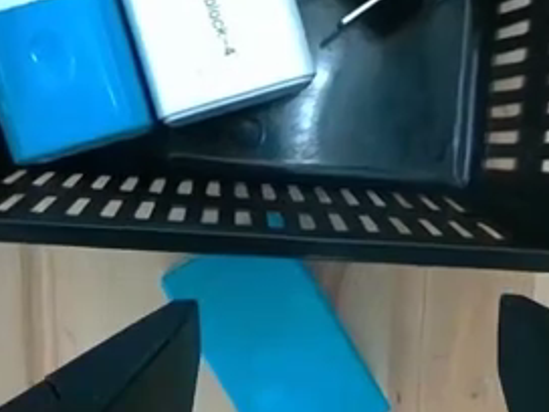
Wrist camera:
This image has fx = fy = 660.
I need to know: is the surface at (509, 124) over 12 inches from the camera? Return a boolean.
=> false
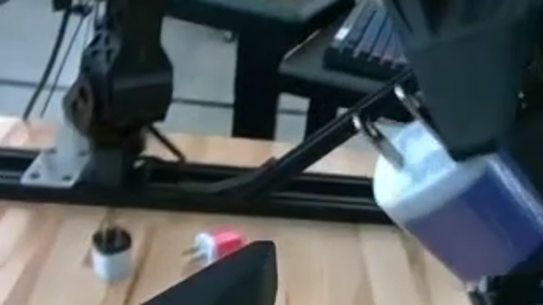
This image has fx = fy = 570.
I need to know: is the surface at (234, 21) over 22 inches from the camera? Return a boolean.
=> true
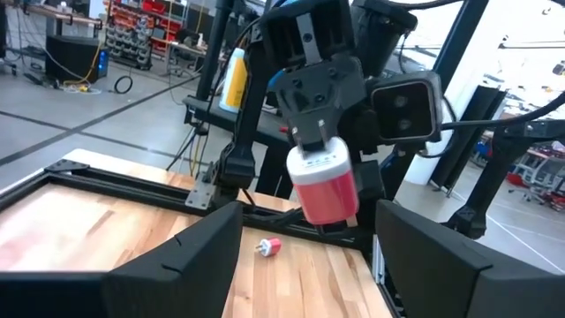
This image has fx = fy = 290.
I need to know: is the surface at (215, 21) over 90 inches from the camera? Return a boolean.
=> false
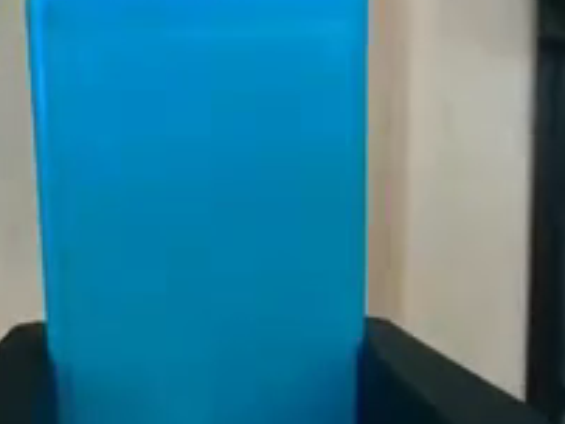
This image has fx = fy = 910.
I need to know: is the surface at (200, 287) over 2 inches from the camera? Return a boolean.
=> true
